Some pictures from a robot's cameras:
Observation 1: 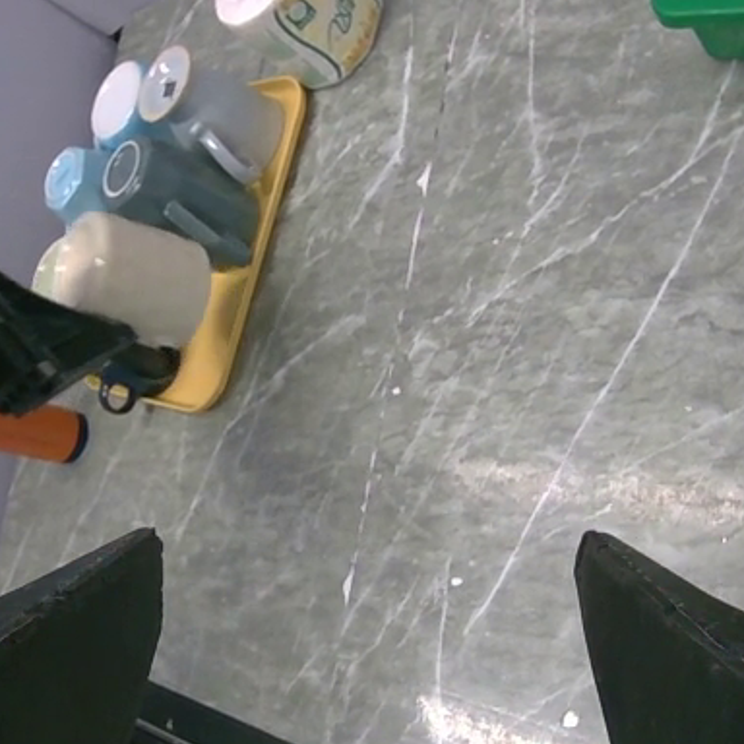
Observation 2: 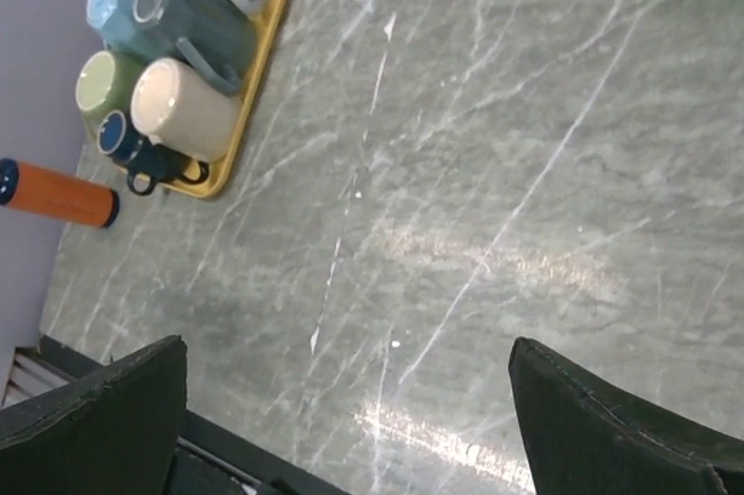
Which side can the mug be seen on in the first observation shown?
left

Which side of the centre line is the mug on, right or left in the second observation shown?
left

